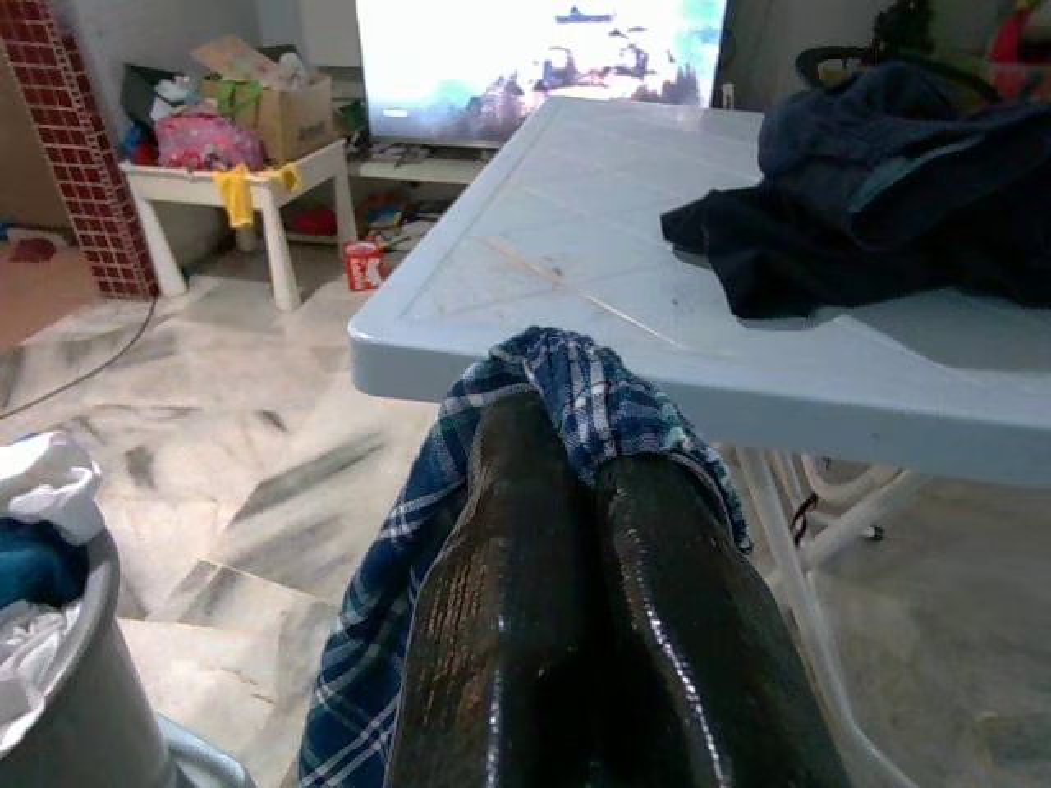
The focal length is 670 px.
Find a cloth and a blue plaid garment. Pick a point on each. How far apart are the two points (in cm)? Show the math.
Cloth: pixel (892, 196), depth ~ 40.9 cm
Blue plaid garment: pixel (608, 414), depth ~ 7.5 cm
Offset in the image plane ~ 24.9 cm
Depth offset = 40.9 - 7.5 = 33.4 cm
Distance = sqrt(offset in the image plane**2 + depth offset**2) = sqrt(24.9**2 + 33.4**2) = 41.7 cm
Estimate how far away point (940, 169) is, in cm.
40.7
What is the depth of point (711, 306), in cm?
45.7
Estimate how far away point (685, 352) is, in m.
0.405
